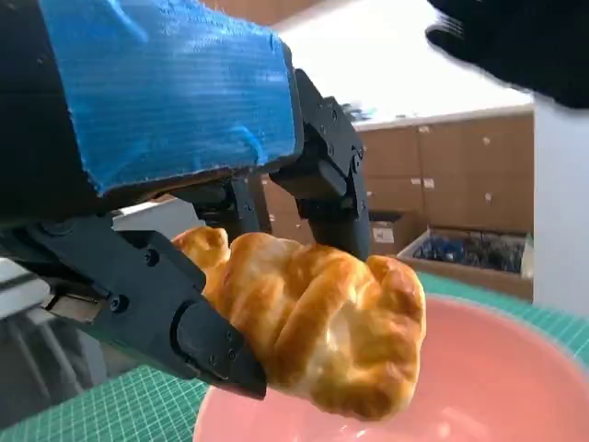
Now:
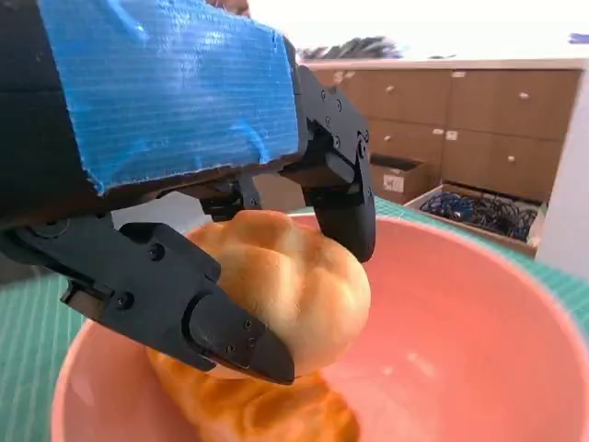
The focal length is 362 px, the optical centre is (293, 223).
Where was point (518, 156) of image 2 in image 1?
[494, 193]
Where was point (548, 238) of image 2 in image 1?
[539, 271]
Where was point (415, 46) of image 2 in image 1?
[381, 107]
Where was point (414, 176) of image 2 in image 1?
[401, 226]
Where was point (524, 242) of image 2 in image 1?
[518, 275]
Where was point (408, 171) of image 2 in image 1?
[395, 222]
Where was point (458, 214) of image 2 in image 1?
[451, 256]
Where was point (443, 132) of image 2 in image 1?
[420, 181]
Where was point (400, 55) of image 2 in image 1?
[369, 117]
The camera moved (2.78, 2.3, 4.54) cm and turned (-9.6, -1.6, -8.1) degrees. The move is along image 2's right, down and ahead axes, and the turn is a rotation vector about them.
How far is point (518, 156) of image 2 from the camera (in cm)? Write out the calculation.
Match in image 1: (494, 193)
Lens distortion: small
Corrected for the turn = (494, 193) rotated by (9.6, 1.6, 8.1) degrees = (519, 161)
Parallax in y = 161 − 156 = 5 px, too small to triangulate
Estimated depth ≈ 173.5 cm
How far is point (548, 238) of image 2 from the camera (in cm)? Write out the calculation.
Match in image 1: (539, 271)
Lens distortion: small
Corrected for the turn = (539, 271) rotated by (9.6, 1.6, 8.1) degrees = (545, 246)
Parallax in y = 246 − 238 = 8 px, too small to triangulate
Estimated depth ≈ 99.6 cm
